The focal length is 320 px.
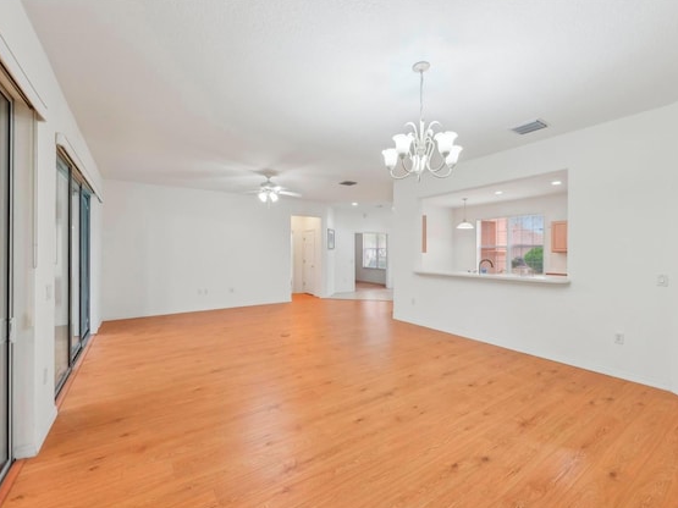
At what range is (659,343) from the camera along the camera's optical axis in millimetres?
3111

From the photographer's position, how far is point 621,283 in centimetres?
336

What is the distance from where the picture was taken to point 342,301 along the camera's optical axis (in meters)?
8.49

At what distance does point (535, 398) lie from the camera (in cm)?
285

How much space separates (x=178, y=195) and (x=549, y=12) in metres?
6.84

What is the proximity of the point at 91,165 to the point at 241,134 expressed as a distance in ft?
7.83

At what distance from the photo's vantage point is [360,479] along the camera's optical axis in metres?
1.85

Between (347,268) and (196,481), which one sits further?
(347,268)

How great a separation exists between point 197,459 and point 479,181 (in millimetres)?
4676

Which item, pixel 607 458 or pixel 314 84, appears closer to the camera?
pixel 607 458

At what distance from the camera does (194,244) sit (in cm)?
705

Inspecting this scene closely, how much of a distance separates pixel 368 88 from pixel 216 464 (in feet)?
9.71

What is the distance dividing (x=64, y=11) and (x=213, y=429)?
2.84m

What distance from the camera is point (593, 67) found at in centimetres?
238

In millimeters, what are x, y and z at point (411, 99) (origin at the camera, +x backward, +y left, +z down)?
(-2845, -649, -1385)

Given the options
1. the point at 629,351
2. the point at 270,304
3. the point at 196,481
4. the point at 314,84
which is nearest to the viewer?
the point at 196,481

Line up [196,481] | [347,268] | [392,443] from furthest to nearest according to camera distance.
[347,268], [392,443], [196,481]

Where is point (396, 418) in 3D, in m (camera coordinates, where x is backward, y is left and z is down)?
(-2.52, -0.46, 1.30)

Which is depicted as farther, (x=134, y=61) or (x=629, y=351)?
(x=629, y=351)

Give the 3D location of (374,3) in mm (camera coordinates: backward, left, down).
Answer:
(-1748, -197, -1382)

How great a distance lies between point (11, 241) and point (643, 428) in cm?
451

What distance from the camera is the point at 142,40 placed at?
6.92ft

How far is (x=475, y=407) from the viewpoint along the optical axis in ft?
8.86
